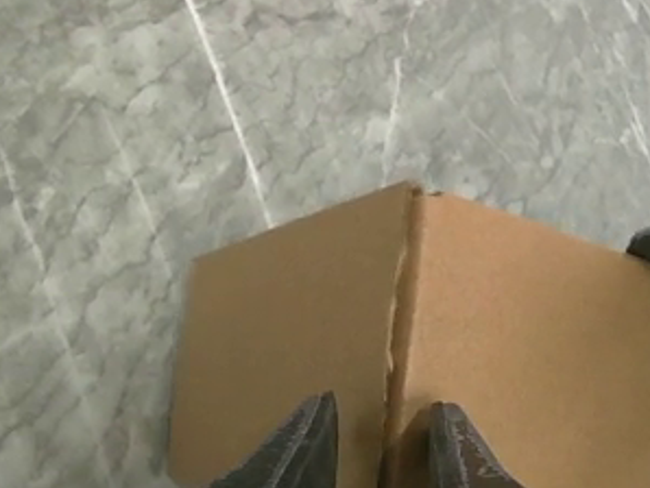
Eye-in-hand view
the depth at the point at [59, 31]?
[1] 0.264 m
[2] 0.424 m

[1]

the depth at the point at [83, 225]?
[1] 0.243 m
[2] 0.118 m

[1]

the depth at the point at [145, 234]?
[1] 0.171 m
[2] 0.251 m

[2]

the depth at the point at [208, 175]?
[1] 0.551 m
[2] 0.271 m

[2]

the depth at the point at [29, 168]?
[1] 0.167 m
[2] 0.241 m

[2]

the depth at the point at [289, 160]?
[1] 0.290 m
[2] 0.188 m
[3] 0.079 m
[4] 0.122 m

[1]

